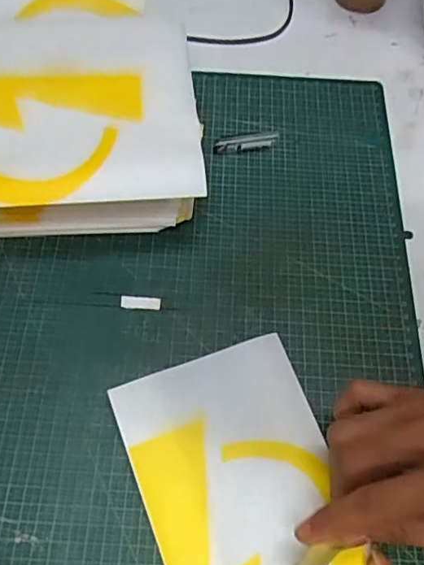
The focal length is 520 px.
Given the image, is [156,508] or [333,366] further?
[333,366]

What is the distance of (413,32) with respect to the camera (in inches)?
21.13

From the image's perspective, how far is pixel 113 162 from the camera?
361 mm

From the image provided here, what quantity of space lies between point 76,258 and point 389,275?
9.04 inches

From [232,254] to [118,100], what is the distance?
13.8 cm

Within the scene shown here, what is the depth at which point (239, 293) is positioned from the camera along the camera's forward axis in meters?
0.372

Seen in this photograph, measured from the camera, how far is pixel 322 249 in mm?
396

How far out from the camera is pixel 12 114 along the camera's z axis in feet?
1.240

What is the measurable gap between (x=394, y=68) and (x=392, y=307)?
25.9 cm

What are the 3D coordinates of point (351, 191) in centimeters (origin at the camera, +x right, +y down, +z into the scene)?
(11.0, -7.0, 42.5)

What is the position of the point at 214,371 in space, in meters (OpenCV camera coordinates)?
(0.001, 0.056, 0.319)

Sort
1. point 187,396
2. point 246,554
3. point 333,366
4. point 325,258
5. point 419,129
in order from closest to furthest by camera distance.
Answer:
point 246,554
point 187,396
point 333,366
point 325,258
point 419,129

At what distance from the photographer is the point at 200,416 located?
12.09 inches

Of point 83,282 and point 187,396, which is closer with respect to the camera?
point 187,396

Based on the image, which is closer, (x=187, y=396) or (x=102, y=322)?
(x=187, y=396)

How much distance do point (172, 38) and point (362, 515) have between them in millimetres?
377

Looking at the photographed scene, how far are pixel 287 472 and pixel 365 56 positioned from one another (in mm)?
399

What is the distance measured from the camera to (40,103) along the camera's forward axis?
1.258ft

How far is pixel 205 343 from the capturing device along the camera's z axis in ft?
1.151

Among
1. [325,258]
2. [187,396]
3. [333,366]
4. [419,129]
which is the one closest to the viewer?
[187,396]

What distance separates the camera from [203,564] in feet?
0.899

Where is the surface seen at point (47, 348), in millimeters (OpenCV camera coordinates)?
(-111, 45, 346)

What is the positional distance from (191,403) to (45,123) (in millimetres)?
222
